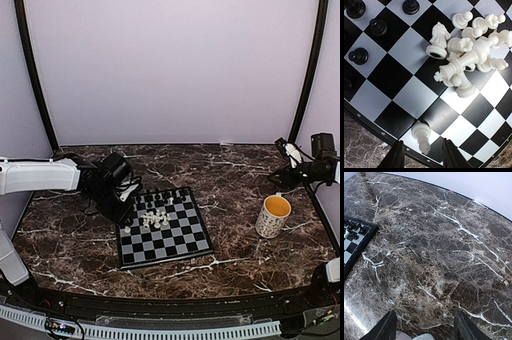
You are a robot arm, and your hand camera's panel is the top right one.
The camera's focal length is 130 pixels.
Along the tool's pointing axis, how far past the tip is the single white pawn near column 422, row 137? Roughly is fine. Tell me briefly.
Approximately 13 mm.
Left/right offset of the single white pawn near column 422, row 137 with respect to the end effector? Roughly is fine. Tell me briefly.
That's 1 mm to the left.
